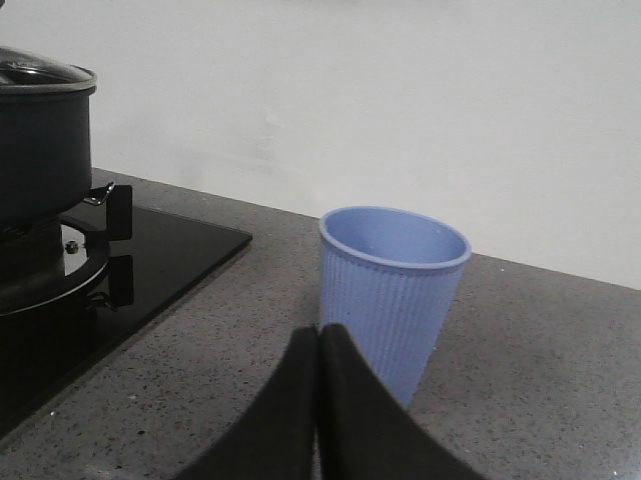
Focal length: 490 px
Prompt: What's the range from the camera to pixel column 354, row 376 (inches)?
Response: 3.5 in

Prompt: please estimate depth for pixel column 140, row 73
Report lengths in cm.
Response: 58.5 cm

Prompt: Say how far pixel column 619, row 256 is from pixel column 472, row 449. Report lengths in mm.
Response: 322 mm

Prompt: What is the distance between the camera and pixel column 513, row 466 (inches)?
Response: 10.4 in

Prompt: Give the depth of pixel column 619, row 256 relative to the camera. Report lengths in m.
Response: 0.494 m

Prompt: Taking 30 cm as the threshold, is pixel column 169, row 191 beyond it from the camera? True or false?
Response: true

